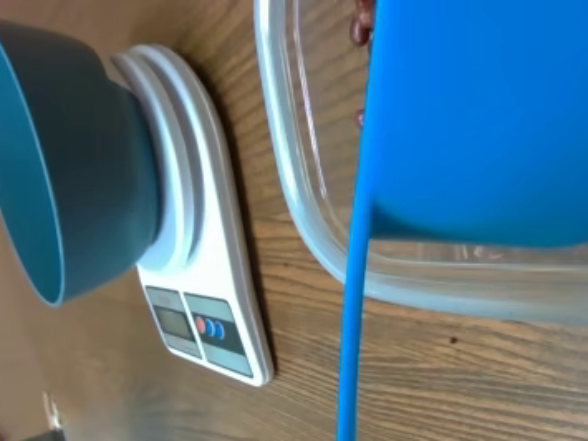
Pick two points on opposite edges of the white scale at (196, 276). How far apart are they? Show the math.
Real size ≈ 21.6 cm
Edge pixels: (147, 45), (216, 370)
Size in pixels = √((216 − 147)² + (370 − 45)²) = 332 px
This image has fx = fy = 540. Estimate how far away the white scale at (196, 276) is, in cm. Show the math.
Distance = focal length × real size ÷ size in pixels = 540 × 21.6 ÷ 332 = 35.1 cm
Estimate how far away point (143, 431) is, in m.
0.628
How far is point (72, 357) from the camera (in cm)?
81.4
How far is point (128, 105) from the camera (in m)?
0.293
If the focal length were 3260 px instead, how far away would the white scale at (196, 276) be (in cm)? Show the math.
Distance = focal length × real size ÷ size in pixels = 3260 × 21.6 ÷ 332 = 212.1 cm
